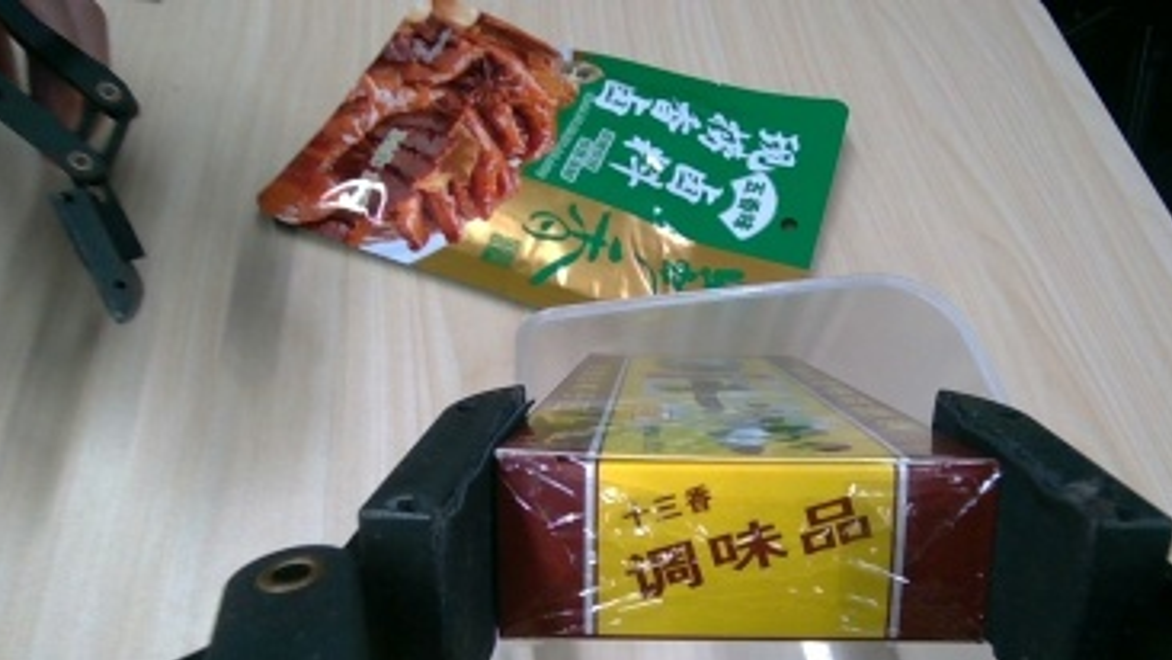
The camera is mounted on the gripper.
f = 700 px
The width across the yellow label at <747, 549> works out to 2.0 centimetres.
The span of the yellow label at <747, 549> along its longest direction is 3.3 centimetres.
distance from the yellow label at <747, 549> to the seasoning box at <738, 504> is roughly 0.5 centimetres
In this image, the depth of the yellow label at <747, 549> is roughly 7.7 centimetres.
